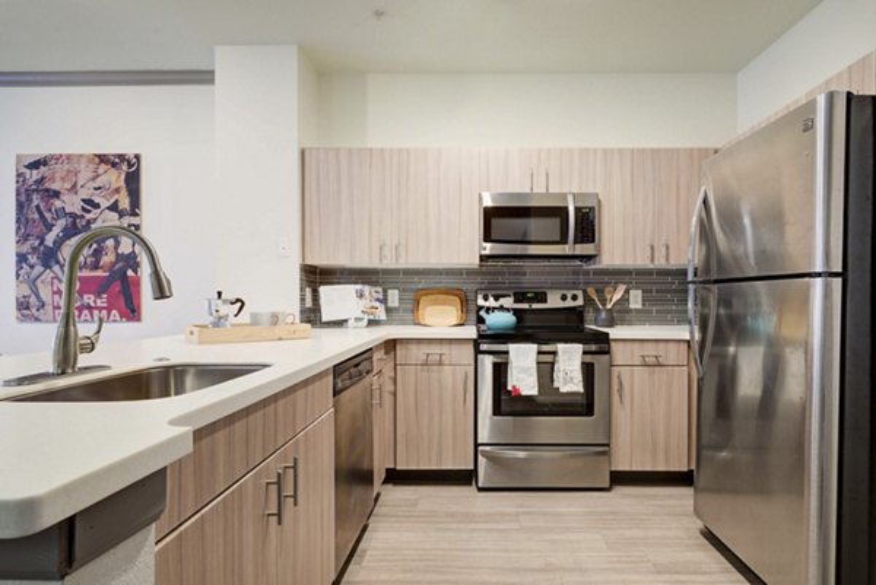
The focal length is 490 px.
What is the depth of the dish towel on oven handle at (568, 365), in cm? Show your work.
Edges: (568, 343), (568, 393)
Actual size ≈ 27.2 cm
Apparent size = 393 - 343 = 50 px
Depth = focal length * actual size / apparent size = 490 * 27.2 / 50 = 266.6 cm
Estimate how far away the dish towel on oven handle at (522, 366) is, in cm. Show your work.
Edges: (522, 343), (522, 395)
Actual size ≈ 28.5 cm
Apparent size = 395 - 343 = 52 px
Depth = focal length * actual size / apparent size = 490 * 28.5 / 52 = 268.6 cm
